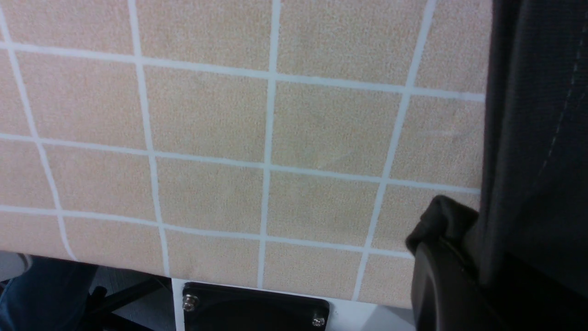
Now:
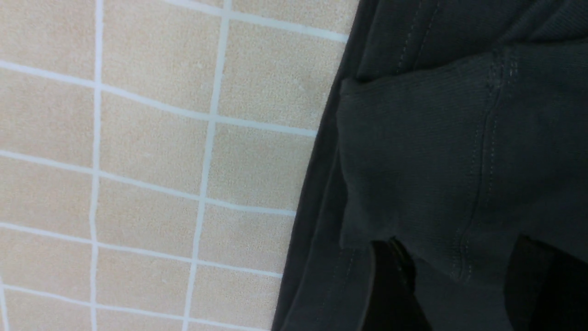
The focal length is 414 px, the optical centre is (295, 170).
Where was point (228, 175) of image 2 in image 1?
out of view
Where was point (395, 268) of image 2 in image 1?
on the gripper
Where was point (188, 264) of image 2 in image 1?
out of view
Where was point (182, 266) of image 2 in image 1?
out of view
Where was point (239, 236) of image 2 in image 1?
out of view
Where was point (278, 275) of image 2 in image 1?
out of view
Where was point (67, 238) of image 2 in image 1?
out of view
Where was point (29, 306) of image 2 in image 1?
out of view
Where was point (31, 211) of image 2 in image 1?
out of view
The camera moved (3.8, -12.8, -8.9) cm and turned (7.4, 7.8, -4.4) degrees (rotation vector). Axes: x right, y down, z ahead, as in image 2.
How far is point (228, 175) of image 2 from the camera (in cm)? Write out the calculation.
Same point in image 1: out of view, so can't triangulate
Depth by eye ≈ 18.1 cm
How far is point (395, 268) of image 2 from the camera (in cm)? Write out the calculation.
Same point in image 1: it moves with the camera, so can't triangulate
Depth by eye ≈ 9.7 cm
